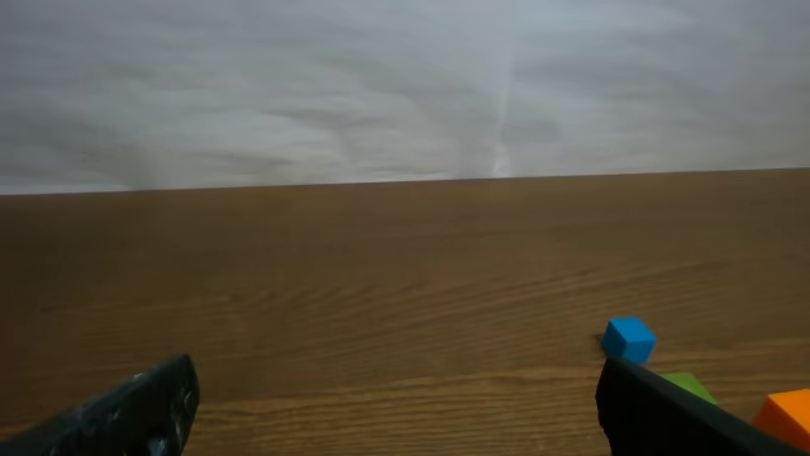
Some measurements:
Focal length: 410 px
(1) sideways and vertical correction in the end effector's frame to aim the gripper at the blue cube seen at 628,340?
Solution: right: 170 millimetres, then down: 146 millimetres
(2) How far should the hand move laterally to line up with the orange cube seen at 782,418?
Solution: right: 200 millimetres
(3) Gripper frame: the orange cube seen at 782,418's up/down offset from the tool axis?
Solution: down: 112 millimetres
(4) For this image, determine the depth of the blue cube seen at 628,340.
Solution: approx. 319 millimetres
